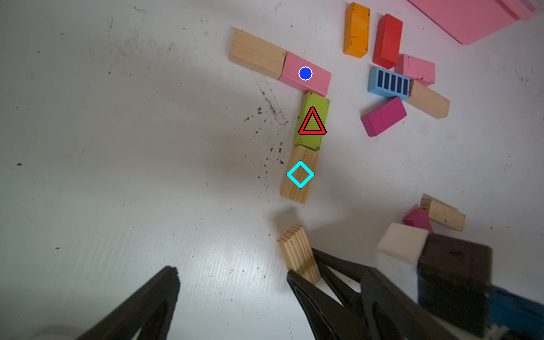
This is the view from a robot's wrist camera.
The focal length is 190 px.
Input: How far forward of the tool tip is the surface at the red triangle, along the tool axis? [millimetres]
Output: 159 mm.
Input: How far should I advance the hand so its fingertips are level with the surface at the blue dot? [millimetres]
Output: 182 mm.
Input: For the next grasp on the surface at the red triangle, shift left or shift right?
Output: Right.
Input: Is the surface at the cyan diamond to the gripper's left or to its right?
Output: Right.
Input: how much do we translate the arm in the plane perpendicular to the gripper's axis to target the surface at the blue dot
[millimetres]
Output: Right by 40 mm, up by 82 mm.
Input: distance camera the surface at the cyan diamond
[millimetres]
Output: 216 mm.
